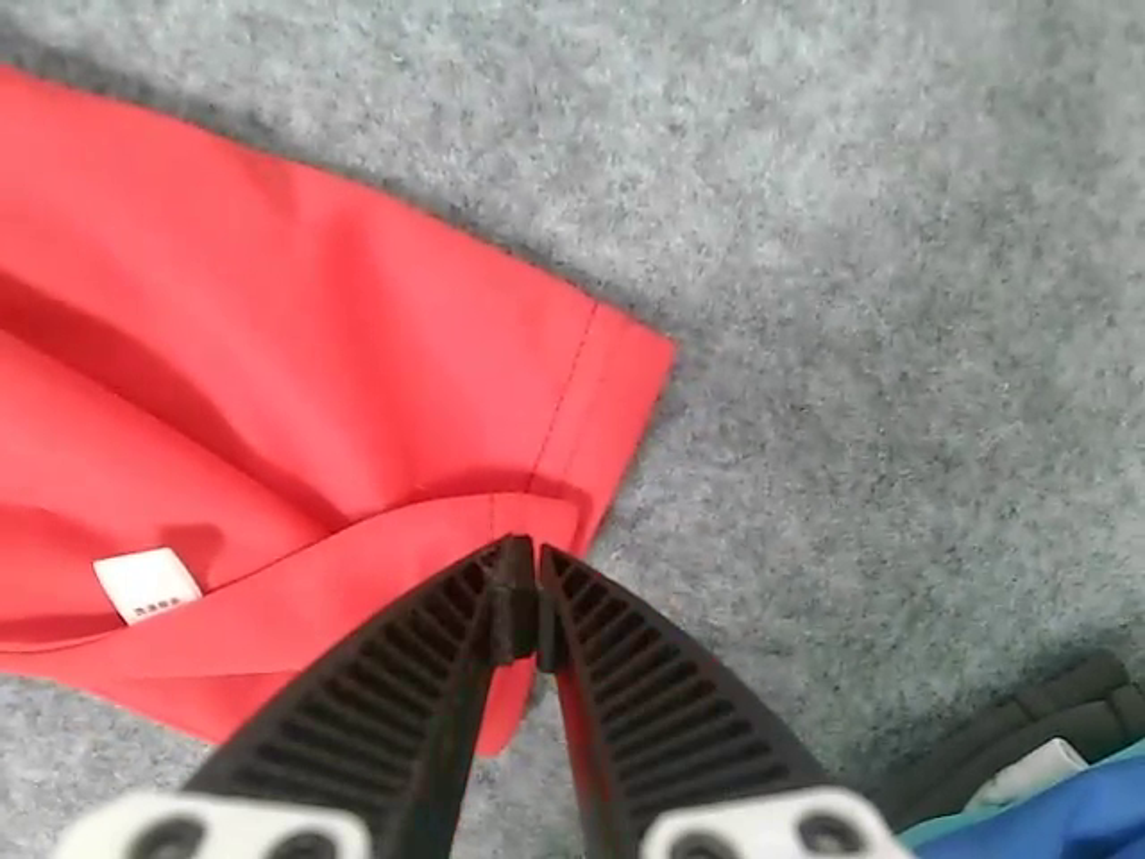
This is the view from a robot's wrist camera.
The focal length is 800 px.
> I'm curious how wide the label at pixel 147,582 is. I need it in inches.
0.6 inches
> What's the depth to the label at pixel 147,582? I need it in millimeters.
161 millimeters
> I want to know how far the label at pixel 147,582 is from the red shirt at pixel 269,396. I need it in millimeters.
45 millimeters
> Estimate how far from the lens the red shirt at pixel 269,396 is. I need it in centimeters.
15.5 centimeters
